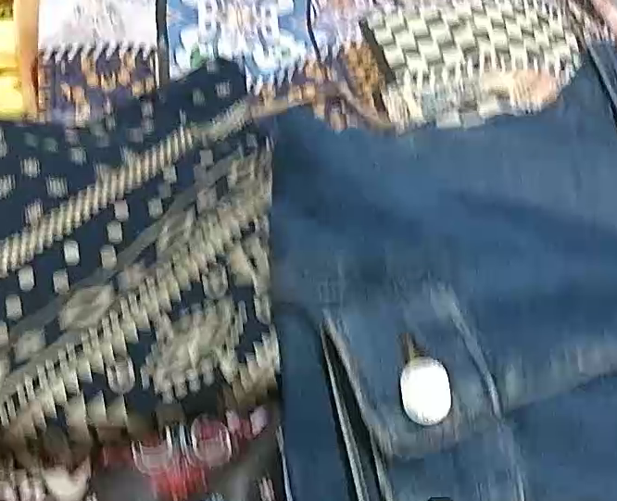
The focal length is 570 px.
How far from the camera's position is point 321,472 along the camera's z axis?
0.607 feet

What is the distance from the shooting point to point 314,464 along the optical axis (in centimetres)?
18.8

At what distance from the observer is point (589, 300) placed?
0.229 meters

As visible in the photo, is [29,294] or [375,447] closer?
[375,447]

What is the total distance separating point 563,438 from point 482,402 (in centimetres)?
3.2

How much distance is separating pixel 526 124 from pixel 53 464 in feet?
1.012

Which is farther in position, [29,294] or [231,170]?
[231,170]

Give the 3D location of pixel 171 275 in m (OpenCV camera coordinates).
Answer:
(-0.063, 0.010, 0.258)

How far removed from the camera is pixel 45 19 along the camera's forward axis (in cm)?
39.2

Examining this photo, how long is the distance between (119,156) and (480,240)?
8.44 inches

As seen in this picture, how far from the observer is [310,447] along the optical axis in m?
0.191

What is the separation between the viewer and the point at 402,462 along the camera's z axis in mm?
165

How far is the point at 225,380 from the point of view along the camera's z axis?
216 mm

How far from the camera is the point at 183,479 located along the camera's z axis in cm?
20.2

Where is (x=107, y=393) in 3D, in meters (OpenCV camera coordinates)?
(-0.082, 0.055, 0.214)

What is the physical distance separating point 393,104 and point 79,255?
24.3 cm

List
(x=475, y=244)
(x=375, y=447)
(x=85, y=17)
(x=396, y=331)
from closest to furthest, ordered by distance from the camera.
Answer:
1. (x=375, y=447)
2. (x=396, y=331)
3. (x=475, y=244)
4. (x=85, y=17)

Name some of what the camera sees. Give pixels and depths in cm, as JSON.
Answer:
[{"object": "navy patterned cloth", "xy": [94, 292], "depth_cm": 25.1}, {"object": "silver button", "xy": [423, 389], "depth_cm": 17.6}, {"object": "blue denim jacket", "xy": [594, 292], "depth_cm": 23.6}]
